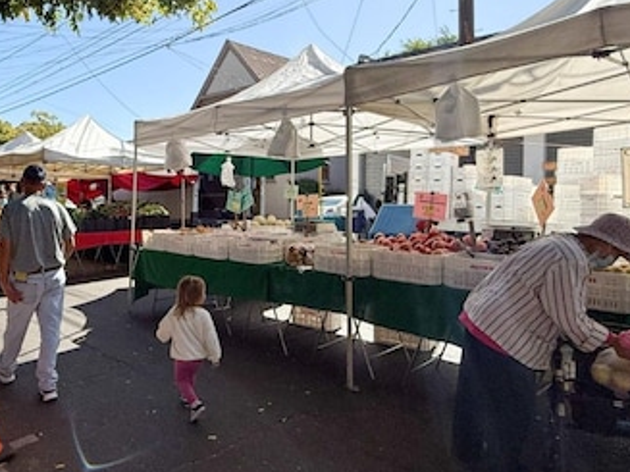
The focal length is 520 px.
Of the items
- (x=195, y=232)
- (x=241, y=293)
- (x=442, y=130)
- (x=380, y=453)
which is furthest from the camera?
(x=195, y=232)

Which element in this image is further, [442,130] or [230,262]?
[230,262]

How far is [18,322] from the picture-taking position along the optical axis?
13.9ft

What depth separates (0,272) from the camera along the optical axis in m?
4.01

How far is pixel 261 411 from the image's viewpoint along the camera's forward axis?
414 cm

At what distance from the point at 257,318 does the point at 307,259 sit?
6.39ft

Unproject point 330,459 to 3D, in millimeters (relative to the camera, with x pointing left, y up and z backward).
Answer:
(-54, -1441, -3486)

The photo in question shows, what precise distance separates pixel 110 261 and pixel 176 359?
339 inches

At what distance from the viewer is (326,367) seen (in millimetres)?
5271

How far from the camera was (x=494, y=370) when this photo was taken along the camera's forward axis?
3187 mm

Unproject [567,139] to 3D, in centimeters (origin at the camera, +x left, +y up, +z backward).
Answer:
(-774, 313, -1799)

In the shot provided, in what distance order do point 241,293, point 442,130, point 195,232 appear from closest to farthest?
1. point 442,130
2. point 241,293
3. point 195,232

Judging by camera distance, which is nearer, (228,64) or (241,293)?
(241,293)

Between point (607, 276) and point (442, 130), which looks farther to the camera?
point (442, 130)

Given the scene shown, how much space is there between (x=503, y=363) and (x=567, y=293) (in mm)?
568

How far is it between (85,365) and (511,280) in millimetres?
4041

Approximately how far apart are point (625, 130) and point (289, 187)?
5811 millimetres

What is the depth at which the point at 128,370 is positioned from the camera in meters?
4.86

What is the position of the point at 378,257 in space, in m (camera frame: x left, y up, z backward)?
(-0.51, -0.18, -4.86)

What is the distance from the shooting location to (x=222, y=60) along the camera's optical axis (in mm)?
22975

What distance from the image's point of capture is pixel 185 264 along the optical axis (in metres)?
6.48

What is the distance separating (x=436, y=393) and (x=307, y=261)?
68.2 inches

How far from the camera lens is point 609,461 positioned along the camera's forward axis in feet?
12.2
